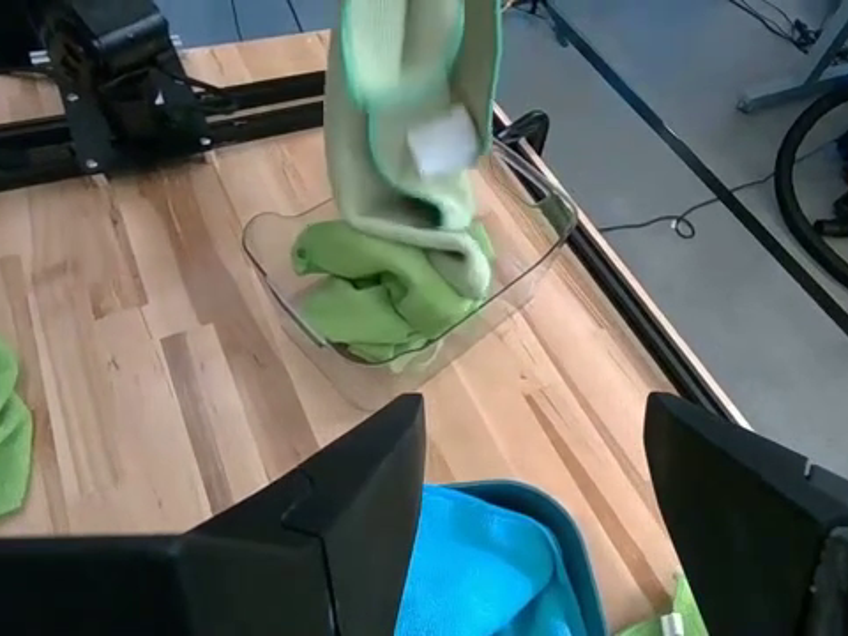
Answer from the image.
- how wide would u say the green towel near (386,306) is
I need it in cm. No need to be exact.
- 13 cm
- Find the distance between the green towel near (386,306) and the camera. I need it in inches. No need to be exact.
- 18 in
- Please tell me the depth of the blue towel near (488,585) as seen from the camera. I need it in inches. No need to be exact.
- 13 in
